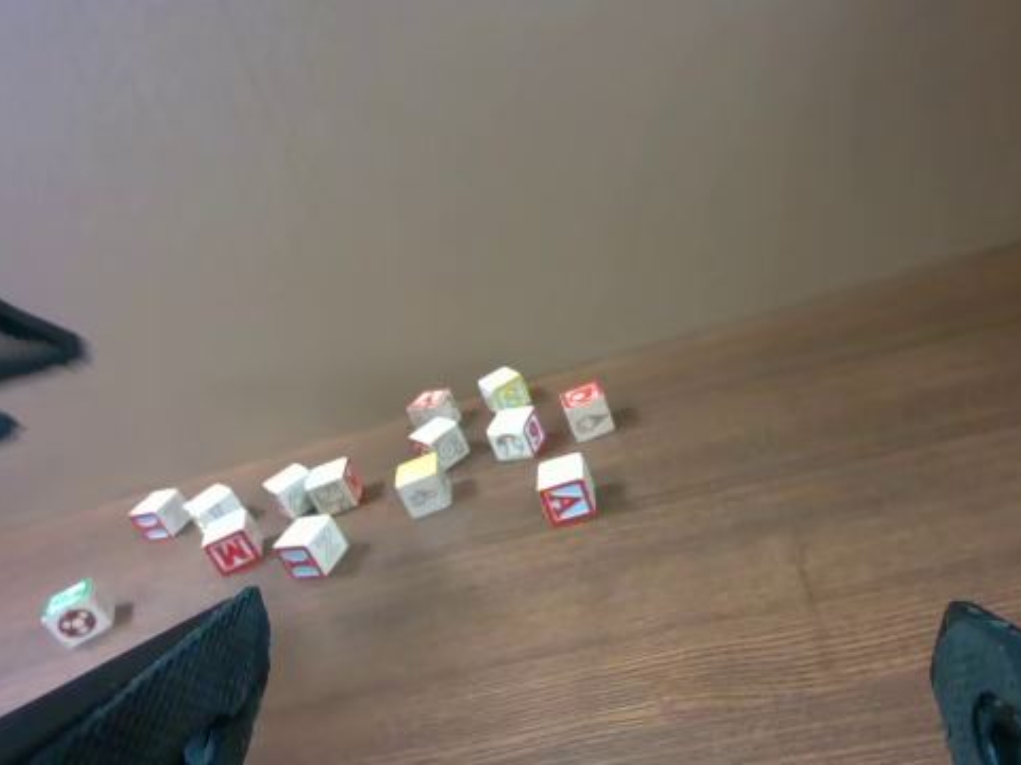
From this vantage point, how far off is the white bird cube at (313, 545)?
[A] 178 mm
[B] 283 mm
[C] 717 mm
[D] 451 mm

D

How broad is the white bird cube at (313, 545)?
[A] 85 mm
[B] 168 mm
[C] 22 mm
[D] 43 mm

D

